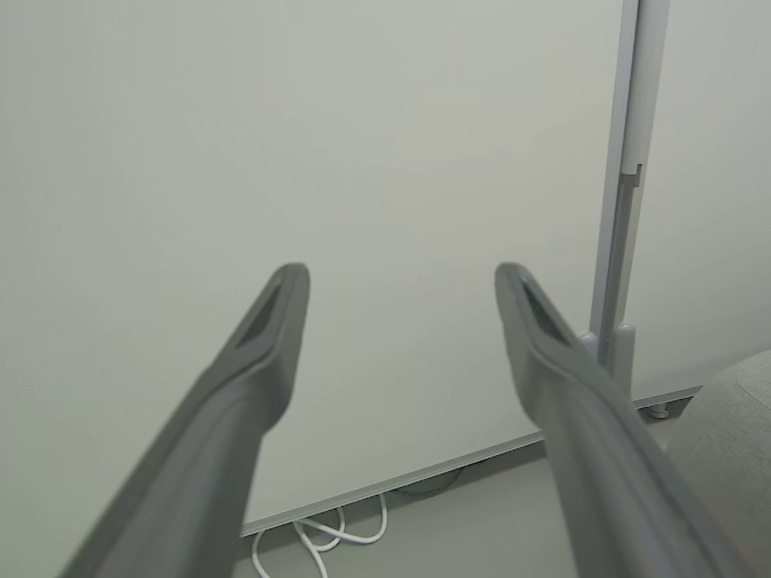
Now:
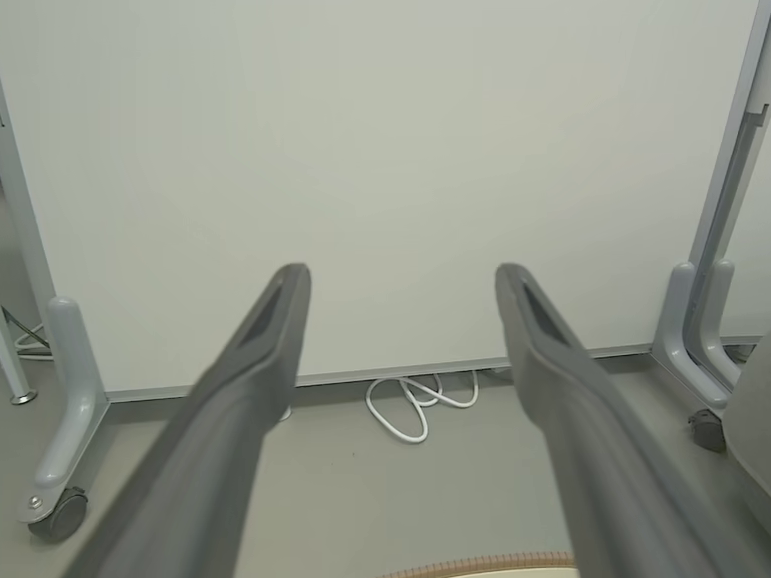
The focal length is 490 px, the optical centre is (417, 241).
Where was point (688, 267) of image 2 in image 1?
[590, 337]
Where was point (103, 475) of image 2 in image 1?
out of view
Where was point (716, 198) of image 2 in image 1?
[605, 264]
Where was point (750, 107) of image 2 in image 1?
[625, 167]
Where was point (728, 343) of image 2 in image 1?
[641, 406]
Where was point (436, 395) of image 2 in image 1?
[337, 534]
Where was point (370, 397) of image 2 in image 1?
[257, 552]
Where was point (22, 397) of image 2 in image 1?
out of view
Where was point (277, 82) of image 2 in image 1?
[70, 203]
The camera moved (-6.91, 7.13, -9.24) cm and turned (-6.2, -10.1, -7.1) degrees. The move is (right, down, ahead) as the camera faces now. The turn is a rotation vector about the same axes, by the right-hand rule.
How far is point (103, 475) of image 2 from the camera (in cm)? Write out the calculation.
Match in image 1: out of view, so can't triangulate
Depth by eye ~ 69.4 cm
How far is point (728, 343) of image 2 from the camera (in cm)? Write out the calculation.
Match in image 1: (641, 406)
Lens distortion: small
Corrected for the turn = (641, 406) rotated by (6.2, 10.1, 7.1) degrees = (724, 395)
Parallax in y = 395 - 343 = 52 px
Pixels from centre = 395 - 241 = 154 px
Depth = (focal length * move down - pixels from centre * move ahead) / parallax = (490 * 7.13 - 154 * (-9.24)) / 52 = (3493.7 - (-1422.96)) / 52 = 4916.66 / 52 = 94.6 cm
